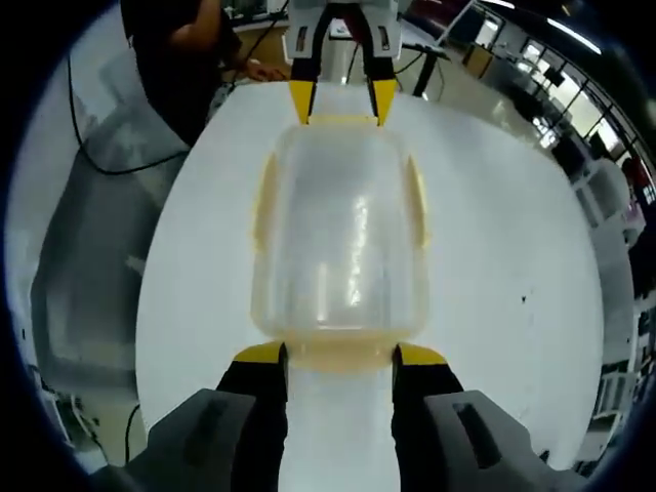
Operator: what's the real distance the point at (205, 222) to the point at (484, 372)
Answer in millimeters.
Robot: 429 mm.
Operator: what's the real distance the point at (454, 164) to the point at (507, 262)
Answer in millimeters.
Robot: 199 mm.
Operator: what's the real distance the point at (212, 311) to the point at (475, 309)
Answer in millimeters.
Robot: 329 mm.
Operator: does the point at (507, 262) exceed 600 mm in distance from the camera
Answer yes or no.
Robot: No.
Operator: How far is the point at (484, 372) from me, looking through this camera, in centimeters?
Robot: 20.9 cm.
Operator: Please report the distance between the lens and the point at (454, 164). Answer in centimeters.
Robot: 33.6 cm.
